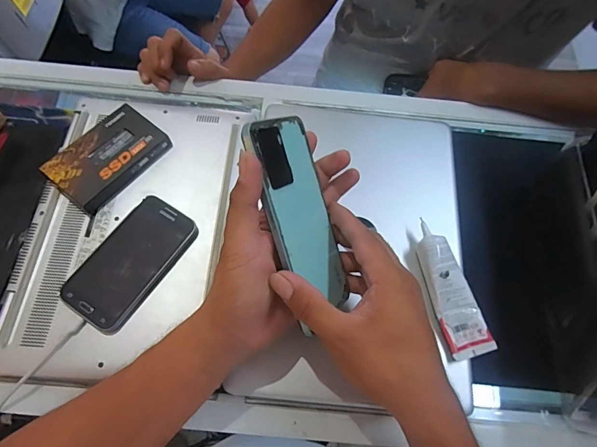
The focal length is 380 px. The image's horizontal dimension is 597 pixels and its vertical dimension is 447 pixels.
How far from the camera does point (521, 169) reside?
0.438m

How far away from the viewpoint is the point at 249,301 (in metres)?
0.263

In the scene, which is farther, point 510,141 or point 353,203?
point 510,141

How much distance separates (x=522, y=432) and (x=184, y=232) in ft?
1.222

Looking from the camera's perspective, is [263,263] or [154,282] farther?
[154,282]

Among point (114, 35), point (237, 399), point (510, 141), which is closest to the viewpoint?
point (237, 399)

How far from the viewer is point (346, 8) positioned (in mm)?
635

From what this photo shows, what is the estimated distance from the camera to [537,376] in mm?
380

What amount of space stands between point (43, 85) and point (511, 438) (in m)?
0.687

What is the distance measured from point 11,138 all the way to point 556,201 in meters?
0.606

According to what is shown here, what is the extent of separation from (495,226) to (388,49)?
31.5cm

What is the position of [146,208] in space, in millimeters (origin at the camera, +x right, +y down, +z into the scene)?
(-155, -16, 390)

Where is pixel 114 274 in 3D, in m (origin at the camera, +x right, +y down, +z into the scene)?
(-0.174, 0.049, 0.362)

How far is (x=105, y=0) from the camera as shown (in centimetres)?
115.7

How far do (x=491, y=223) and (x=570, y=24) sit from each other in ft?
0.848

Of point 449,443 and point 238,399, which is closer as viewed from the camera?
point 449,443

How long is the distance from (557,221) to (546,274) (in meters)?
0.055

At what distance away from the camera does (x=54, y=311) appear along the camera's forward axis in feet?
1.159

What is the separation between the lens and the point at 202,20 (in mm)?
1466

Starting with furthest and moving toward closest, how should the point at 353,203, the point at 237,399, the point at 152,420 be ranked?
the point at 353,203
the point at 237,399
the point at 152,420

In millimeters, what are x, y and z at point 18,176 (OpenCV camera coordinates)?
(-313, -53, 427)

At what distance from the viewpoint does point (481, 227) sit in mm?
448

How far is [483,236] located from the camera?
17.57 inches
